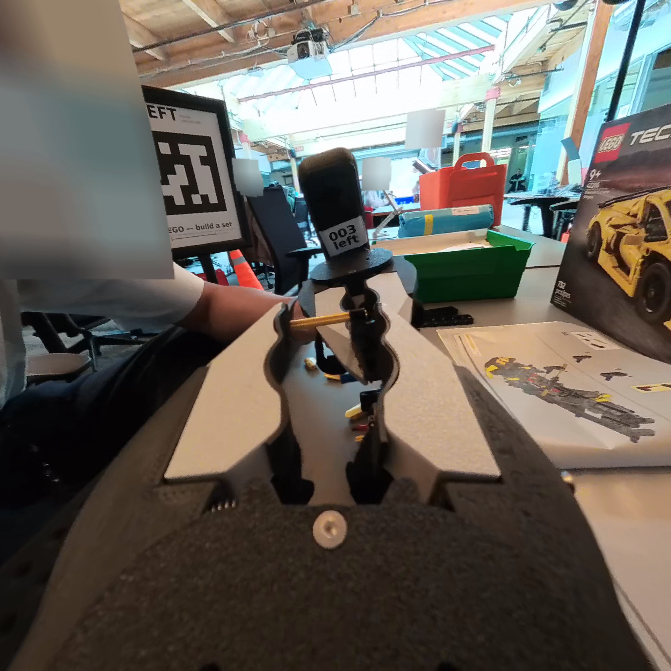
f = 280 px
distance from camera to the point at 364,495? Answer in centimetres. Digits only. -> 21.7
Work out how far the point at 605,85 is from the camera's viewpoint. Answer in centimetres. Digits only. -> 419.6
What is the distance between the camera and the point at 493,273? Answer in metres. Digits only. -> 0.521
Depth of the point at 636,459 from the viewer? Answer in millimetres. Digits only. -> 204
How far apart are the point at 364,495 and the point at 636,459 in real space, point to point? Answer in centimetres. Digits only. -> 19.9
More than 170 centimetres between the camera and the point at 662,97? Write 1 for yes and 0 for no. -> 1
